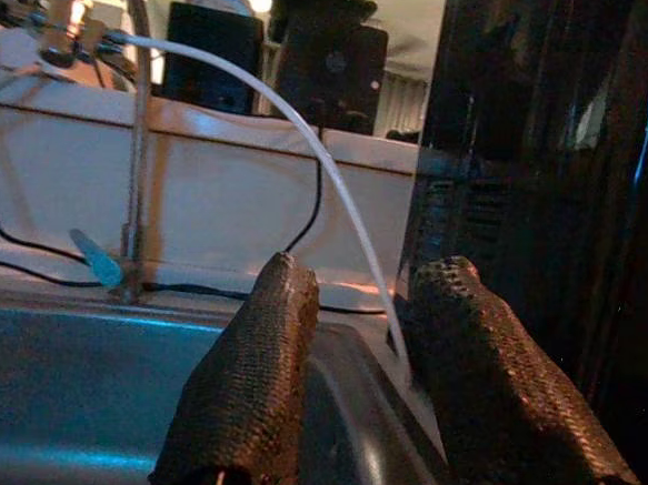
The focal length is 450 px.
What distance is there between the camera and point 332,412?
1.015 feet

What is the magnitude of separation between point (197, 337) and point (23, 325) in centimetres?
16.1

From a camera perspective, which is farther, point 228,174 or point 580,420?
point 228,174

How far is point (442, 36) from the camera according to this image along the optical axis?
1.346 feet

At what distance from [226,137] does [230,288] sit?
0.577 feet

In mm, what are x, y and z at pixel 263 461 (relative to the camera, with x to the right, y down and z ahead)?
(-8, 28, 58)

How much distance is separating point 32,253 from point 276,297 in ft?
1.735

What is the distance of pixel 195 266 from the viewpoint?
21.20 inches

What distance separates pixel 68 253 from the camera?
51.0 cm

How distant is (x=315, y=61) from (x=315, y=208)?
209mm

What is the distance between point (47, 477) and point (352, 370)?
0.313 meters

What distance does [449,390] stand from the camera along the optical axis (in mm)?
78

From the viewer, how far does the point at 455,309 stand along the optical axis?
8.2 centimetres

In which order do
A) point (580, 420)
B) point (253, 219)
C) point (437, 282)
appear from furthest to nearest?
1. point (253, 219)
2. point (437, 282)
3. point (580, 420)

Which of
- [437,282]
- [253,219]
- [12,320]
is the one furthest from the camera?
[253,219]

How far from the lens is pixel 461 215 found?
0.339 metres

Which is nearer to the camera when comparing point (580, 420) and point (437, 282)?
point (580, 420)

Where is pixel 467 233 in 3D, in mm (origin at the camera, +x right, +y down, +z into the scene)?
(106, -7, 330)

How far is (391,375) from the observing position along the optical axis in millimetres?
365

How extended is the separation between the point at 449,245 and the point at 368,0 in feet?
1.390

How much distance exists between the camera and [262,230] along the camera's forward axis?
0.536 metres

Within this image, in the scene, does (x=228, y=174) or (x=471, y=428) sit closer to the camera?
(x=471, y=428)

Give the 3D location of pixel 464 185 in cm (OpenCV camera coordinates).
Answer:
(10.6, -4.3, 33.9)
